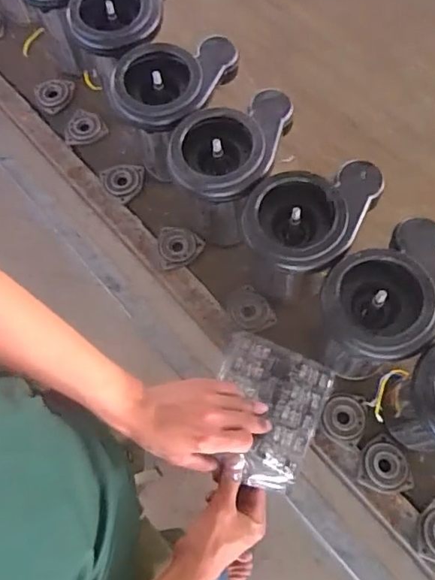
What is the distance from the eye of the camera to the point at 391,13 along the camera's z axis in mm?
912

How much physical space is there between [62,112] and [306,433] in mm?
661

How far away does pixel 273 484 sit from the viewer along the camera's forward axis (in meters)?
0.605

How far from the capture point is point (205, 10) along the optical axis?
935 mm

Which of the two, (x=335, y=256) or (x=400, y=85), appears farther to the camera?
(x=400, y=85)

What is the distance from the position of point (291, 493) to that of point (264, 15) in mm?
789

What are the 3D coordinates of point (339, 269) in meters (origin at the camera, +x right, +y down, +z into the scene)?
(0.132, -0.022, 0.564)

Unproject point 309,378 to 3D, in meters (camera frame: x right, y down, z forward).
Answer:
(0.119, 0.114, 0.678)

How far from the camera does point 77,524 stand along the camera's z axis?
442 mm

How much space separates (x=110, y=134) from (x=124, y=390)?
47.9 cm

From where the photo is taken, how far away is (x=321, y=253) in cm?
56.1

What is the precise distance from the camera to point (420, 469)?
66.5 centimetres

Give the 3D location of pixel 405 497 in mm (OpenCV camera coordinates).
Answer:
(234, 258, 656)

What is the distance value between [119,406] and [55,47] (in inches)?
28.13

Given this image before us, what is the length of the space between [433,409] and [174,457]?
0.880ft

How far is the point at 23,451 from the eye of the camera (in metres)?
0.409

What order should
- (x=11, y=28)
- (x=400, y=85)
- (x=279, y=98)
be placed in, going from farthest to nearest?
1. (x=11, y=28)
2. (x=400, y=85)
3. (x=279, y=98)

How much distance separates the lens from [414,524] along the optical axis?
64.0 cm

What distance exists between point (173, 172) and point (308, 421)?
34.1 cm

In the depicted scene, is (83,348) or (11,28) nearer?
(83,348)

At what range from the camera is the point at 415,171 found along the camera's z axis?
2.601ft

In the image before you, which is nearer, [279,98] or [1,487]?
[1,487]

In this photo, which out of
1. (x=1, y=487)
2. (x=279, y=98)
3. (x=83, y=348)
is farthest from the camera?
(x=279, y=98)
